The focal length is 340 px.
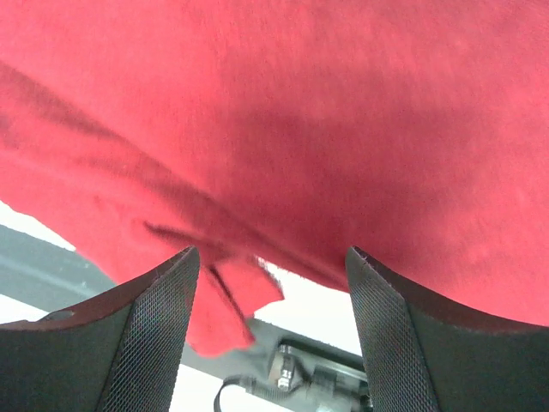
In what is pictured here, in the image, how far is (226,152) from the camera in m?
0.150

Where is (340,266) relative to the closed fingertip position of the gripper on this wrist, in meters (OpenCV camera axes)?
(0.034, 0.009, 0.018)

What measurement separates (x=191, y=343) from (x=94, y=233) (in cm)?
10.6

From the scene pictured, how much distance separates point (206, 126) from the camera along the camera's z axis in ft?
0.478

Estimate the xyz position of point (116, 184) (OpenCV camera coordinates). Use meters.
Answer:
(-0.081, -0.013, 0.171)

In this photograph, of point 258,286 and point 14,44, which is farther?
point 258,286

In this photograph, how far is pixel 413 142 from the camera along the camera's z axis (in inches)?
5.00

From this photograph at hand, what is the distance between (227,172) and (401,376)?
10.6cm

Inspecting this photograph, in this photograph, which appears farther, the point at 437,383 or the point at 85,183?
the point at 85,183

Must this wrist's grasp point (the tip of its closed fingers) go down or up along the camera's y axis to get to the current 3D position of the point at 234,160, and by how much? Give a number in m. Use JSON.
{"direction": "up", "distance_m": 0.041}

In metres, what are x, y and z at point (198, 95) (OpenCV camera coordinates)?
(-0.032, -0.048, 0.140)

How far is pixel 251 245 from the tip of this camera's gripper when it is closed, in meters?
0.029

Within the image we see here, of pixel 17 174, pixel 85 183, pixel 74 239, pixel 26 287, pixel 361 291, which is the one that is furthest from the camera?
pixel 26 287

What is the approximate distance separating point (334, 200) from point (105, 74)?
114mm

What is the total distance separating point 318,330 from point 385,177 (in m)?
0.122

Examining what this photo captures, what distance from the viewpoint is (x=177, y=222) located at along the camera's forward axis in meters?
0.178

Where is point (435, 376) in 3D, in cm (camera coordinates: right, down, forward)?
(3.2, 3.3, 6.7)

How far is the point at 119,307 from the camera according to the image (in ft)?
0.262

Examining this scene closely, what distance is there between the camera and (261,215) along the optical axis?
16.2cm

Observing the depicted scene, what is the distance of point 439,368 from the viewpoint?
0.065 m

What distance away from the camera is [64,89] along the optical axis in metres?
0.153

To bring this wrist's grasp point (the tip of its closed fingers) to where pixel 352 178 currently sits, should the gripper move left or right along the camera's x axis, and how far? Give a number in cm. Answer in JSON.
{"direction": "right", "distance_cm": 3.4}

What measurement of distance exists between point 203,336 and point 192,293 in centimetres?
11.9

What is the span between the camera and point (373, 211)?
0.149m

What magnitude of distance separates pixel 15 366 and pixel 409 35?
12.7cm

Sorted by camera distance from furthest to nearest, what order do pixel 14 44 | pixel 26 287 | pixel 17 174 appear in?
1. pixel 26 287
2. pixel 17 174
3. pixel 14 44

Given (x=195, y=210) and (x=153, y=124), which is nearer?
(x=153, y=124)
